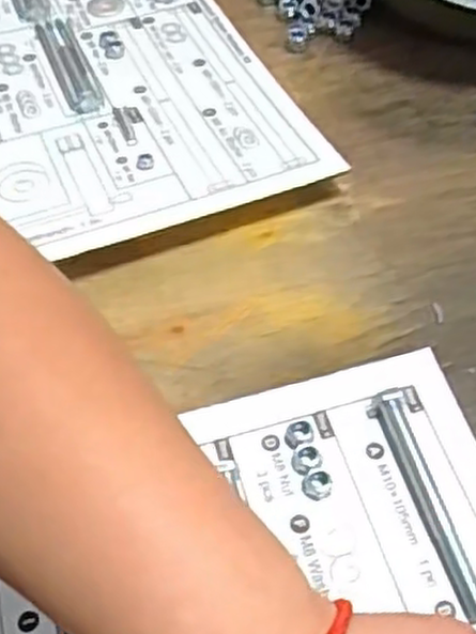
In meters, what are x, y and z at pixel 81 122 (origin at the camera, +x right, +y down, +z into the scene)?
(-0.102, -0.127, 0.545)

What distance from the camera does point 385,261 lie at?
1.549 ft

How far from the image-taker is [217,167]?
50.4 cm

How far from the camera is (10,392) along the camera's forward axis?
0.258 meters

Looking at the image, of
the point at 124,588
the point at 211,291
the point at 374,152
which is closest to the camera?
the point at 124,588

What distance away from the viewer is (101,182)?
50.1 cm

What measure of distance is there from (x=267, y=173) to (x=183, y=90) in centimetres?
11.1

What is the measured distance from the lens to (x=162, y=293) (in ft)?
1.503

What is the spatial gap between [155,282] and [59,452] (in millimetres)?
219

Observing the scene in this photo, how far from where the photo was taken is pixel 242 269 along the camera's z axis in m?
0.472

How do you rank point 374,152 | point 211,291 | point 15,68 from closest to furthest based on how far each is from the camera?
point 211,291
point 374,152
point 15,68

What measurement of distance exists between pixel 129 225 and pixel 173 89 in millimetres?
138

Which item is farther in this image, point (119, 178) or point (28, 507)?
point (119, 178)

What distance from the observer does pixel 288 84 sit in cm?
58.0

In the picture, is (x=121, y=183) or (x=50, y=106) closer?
(x=121, y=183)

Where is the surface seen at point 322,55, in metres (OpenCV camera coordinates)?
(0.061, -0.189, 0.596)

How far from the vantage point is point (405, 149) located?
53.1 cm

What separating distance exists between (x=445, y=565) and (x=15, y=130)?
38.0 centimetres

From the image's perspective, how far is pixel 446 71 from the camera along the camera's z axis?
572 mm

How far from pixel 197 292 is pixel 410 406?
13.6cm

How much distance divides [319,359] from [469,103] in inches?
9.33

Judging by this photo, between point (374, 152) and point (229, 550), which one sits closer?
point (229, 550)

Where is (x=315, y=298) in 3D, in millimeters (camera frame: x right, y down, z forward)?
(43, -10, 458)
